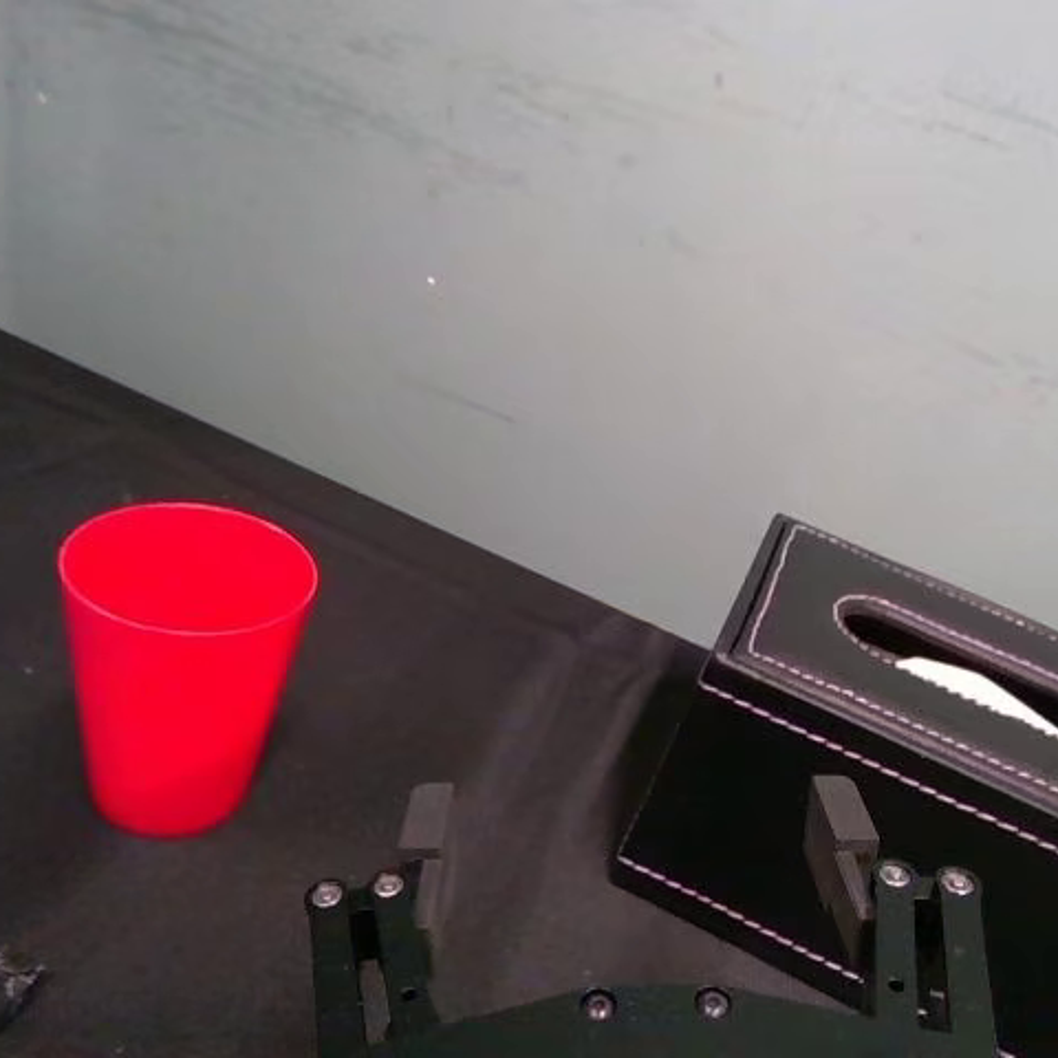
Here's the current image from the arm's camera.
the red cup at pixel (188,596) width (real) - 5 cm.
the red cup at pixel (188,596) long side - 9 cm.
